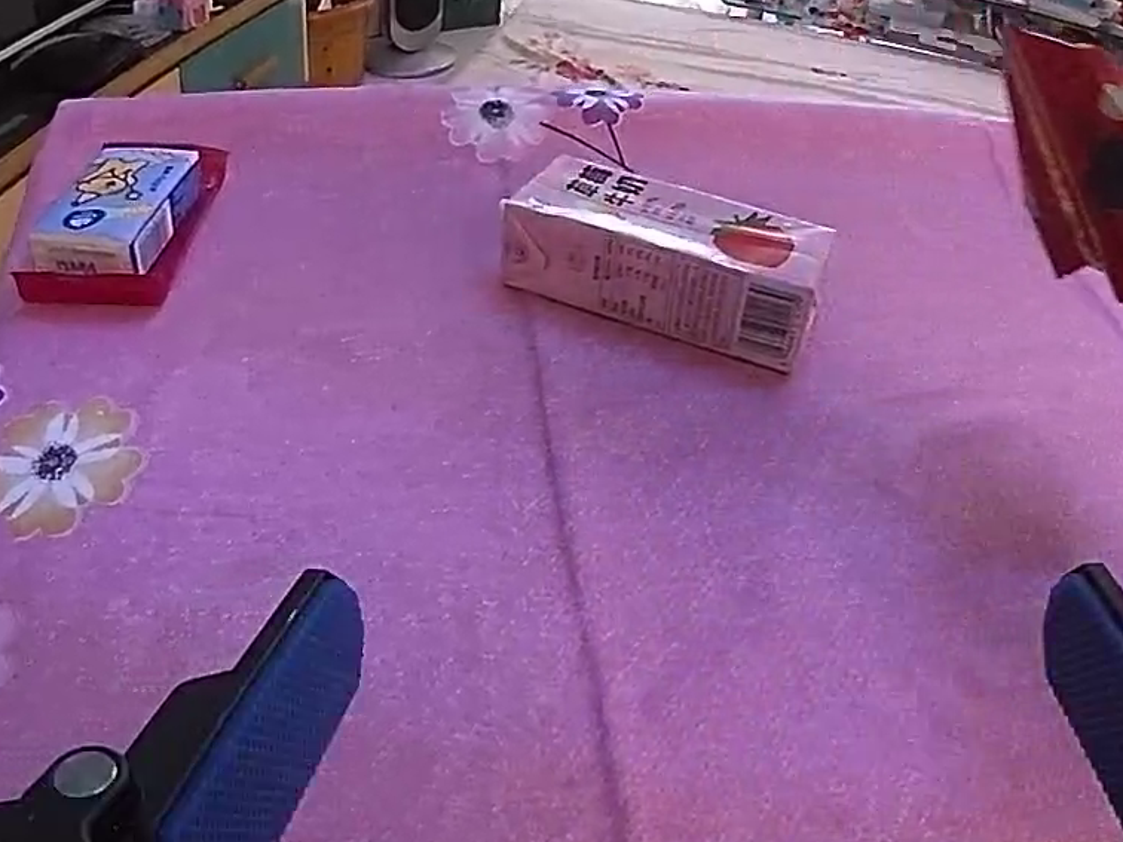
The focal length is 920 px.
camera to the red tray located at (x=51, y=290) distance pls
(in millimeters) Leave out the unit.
305
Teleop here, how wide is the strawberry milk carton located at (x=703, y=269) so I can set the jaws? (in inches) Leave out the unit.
2.3
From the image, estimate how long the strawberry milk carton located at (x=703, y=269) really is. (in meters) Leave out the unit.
0.123
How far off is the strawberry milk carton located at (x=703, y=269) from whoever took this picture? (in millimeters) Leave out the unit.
324
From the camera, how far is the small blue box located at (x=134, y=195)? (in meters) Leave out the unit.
0.325
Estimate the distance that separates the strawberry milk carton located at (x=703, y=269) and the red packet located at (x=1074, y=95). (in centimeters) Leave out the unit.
14.7
